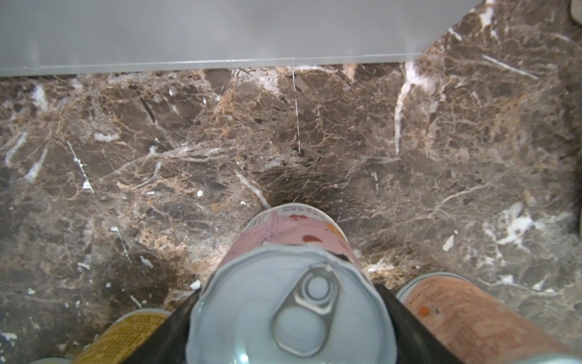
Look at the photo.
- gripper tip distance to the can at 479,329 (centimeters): 9
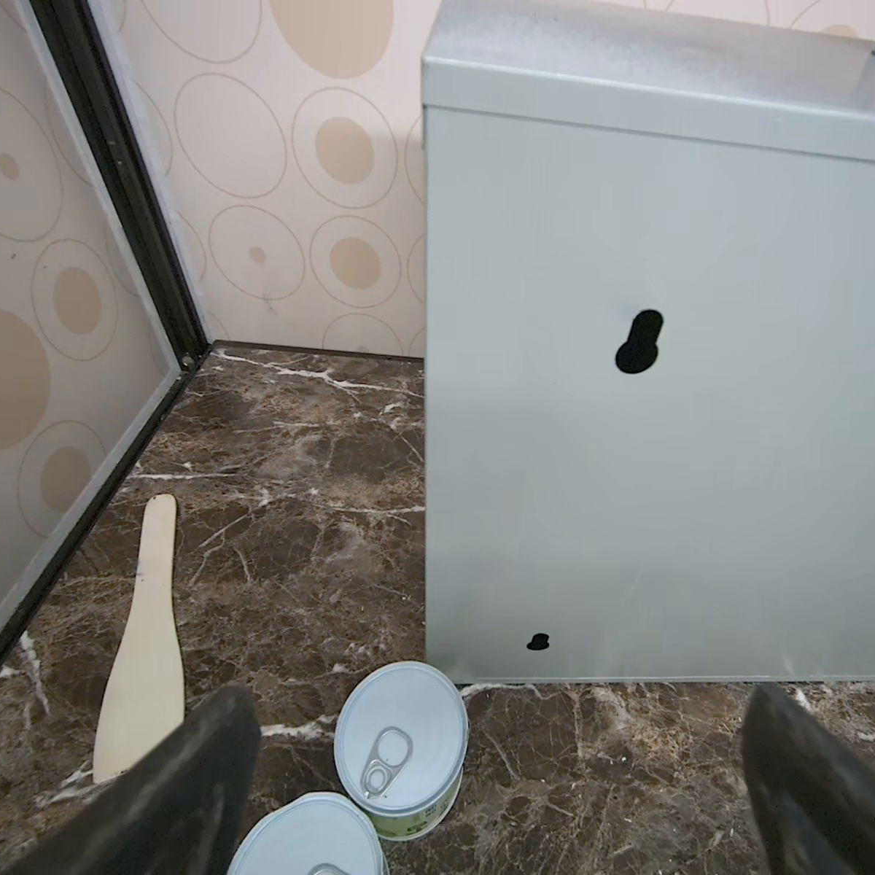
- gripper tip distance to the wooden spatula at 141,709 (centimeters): 35
